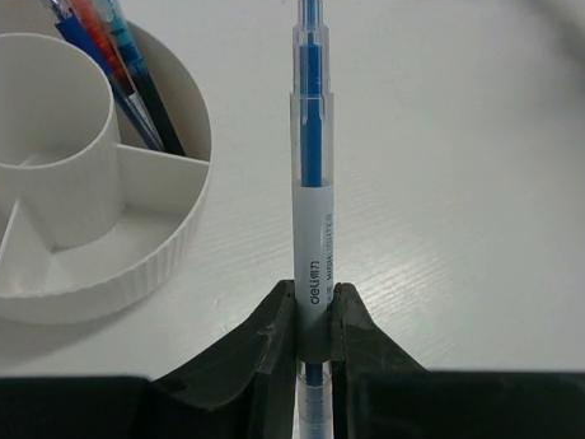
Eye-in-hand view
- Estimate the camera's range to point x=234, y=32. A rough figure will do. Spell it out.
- thirty-nine centimetres
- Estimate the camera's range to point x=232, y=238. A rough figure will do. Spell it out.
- thirty-two centimetres
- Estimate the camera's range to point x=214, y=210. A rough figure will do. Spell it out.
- thirty-three centimetres
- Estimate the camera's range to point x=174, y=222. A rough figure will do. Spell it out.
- twenty-nine centimetres
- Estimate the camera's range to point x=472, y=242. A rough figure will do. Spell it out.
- thirty-seven centimetres
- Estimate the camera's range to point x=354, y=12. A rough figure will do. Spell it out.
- forty-three centimetres
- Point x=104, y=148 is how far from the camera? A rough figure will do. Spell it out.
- twenty-one centimetres
